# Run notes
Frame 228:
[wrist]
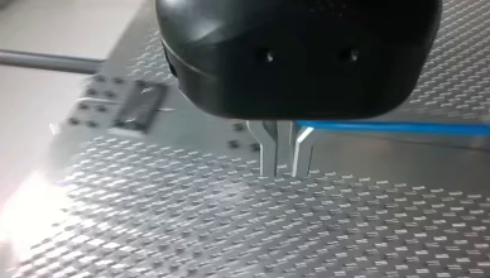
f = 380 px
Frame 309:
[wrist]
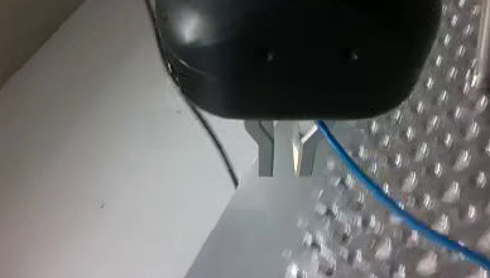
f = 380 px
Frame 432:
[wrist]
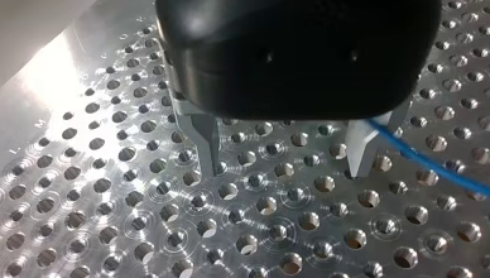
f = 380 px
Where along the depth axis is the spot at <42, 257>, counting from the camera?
Roughly 17.4 cm.
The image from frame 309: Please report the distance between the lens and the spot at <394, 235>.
Roughly 18.5 cm.
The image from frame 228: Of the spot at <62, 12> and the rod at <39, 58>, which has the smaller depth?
The rod at <39, 58>.
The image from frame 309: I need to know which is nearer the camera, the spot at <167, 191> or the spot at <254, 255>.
The spot at <254, 255>.
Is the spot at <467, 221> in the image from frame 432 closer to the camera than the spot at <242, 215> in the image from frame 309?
Yep.
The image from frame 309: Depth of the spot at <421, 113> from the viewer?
Roughly 22.3 cm.
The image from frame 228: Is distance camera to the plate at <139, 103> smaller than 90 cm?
Yep.
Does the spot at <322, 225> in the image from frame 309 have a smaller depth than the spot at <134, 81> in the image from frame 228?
Yep.
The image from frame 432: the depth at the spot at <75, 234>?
Roughly 17.9 cm.
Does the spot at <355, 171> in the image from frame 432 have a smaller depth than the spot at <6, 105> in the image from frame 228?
Yep.
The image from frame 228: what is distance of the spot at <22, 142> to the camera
Roughly 161.7 cm.
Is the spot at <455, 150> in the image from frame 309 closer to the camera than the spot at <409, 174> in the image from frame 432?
Nope.
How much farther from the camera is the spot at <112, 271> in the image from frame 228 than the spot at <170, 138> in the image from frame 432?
21.6 cm.
